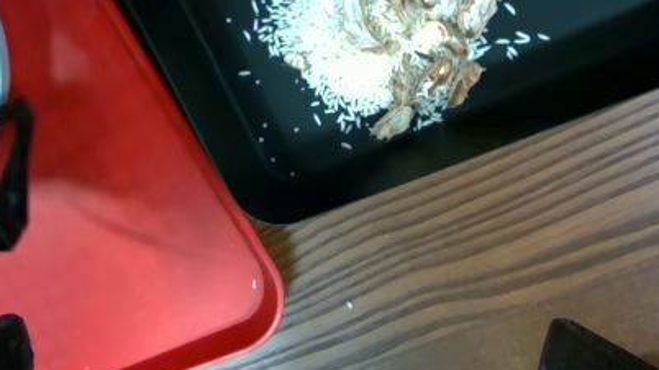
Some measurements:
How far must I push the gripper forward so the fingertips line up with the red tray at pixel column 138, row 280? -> about 8.1 in
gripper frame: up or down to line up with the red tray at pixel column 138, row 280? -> down
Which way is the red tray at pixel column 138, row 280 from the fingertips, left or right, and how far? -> left 3.8 in
